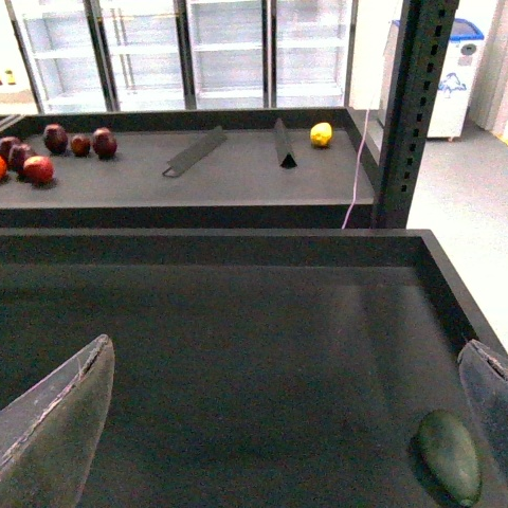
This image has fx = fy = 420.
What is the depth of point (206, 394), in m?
0.567
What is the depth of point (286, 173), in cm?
114.7
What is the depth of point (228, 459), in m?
0.488
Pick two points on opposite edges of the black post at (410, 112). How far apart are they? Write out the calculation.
Actual size ≈ 6.8 cm
Edges: (387, 107), (430, 117)
Size in pixels = √((430 − 387)² + (117 − 107)²) = 44 px
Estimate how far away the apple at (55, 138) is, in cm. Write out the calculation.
Actual size ≈ 8.9 cm
Edges: (55, 124), (55, 153)
Size in pixels = 153 − 124 = 29 px
Depth = focal length × actual size ÷ size in pixels = 420 × 8.9 ÷ 29 = 128.9 cm
